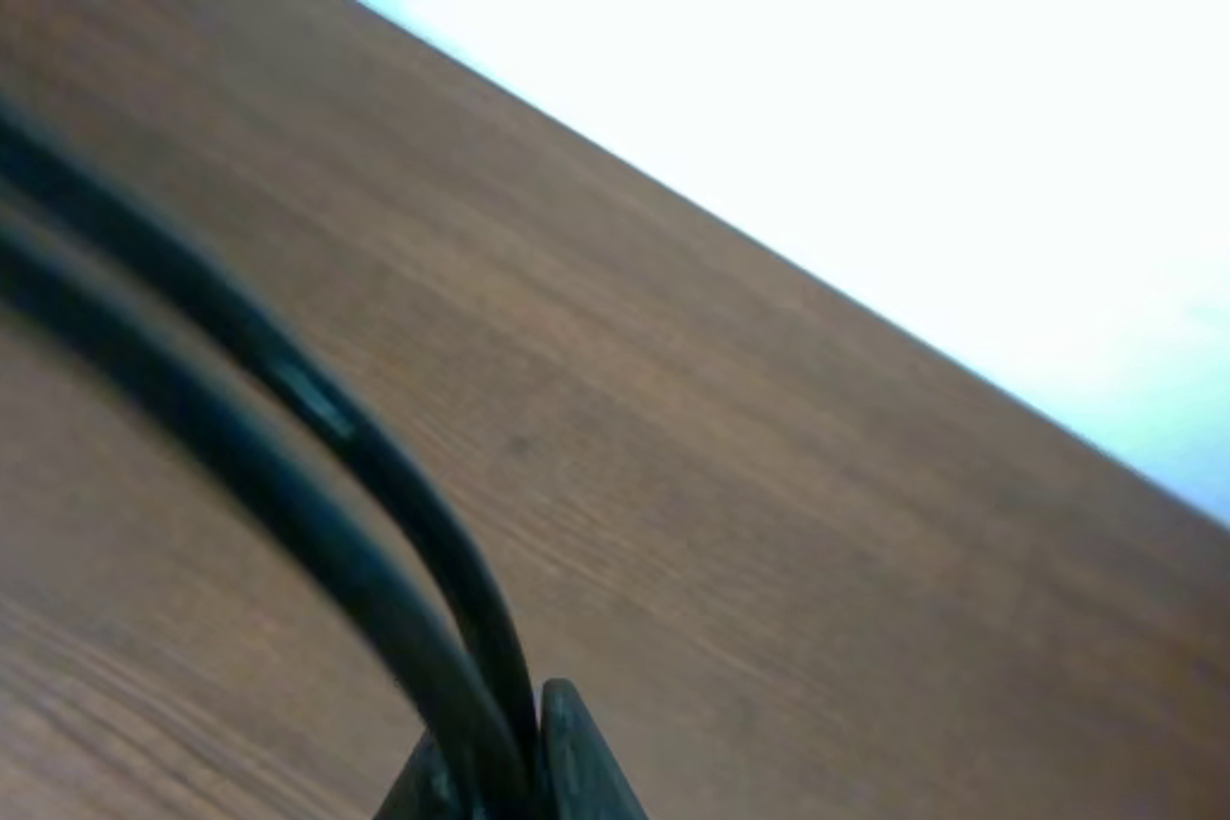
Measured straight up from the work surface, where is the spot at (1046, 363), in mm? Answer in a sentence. Its height is 34 mm.
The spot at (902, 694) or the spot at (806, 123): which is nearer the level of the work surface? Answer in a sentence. It's the spot at (902, 694).
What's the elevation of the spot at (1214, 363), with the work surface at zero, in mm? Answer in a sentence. Its height is 92 mm.
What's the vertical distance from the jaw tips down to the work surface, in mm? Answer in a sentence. The drop is 277 mm.
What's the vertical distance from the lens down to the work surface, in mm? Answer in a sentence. The camera is at 375 mm.
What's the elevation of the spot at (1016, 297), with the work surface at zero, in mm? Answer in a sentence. Its height is 63 mm.
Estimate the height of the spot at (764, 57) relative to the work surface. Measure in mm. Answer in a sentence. It's 107 mm up.
